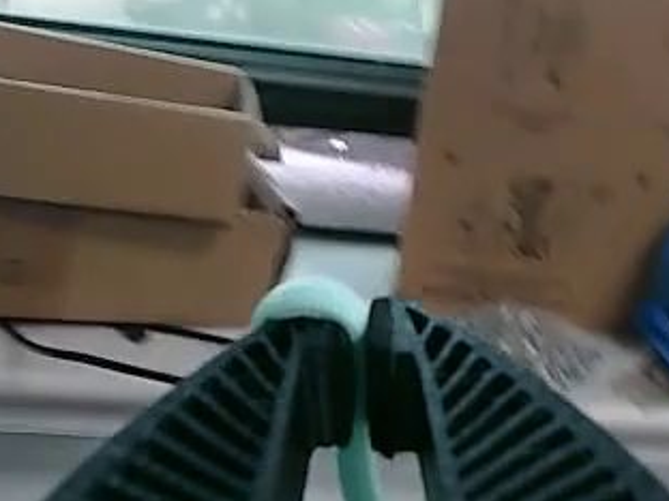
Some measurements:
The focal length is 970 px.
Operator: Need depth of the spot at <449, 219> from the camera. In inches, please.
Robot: 14.7 in
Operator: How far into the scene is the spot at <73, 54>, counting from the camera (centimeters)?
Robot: 43.2 cm
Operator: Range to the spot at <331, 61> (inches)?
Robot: 25.2 in
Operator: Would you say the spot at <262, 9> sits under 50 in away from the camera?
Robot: Yes
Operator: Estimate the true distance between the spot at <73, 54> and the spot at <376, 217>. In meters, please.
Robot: 0.165 m
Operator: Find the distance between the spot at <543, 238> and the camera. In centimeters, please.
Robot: 37.6 cm
